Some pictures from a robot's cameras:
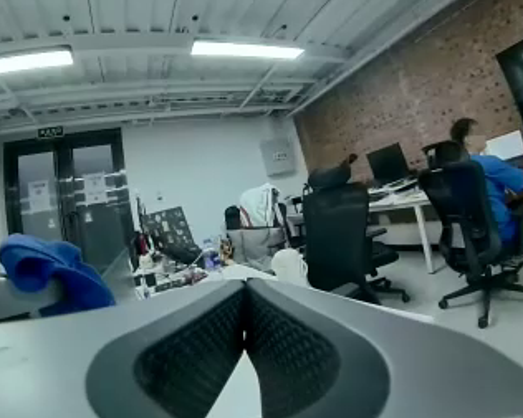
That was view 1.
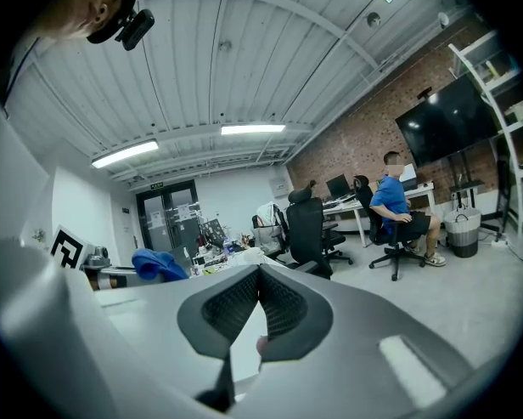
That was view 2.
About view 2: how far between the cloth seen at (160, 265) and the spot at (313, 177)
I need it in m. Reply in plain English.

Roughly 3.7 metres in a straight line.

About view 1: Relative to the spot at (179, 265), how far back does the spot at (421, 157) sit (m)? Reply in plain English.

My estimate is 1.0 metres.

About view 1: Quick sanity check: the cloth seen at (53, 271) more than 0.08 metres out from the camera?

yep

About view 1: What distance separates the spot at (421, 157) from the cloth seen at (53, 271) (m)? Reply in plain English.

About 3.3 metres apart.

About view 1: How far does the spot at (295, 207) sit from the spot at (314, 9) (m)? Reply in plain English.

Somewhere around 2.9 metres.

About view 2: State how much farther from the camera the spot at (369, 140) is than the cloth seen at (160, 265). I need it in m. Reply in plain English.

Roughly 1.6 metres.

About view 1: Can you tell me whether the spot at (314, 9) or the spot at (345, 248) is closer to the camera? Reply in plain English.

The nearer one is the spot at (345, 248).

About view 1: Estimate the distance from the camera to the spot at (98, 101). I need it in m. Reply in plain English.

I'd say 2.9 metres.

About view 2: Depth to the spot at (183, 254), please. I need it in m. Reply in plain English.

I'd say 0.8 metres.

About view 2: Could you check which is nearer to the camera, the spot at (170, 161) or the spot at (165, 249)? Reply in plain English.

That would be the spot at (170, 161).

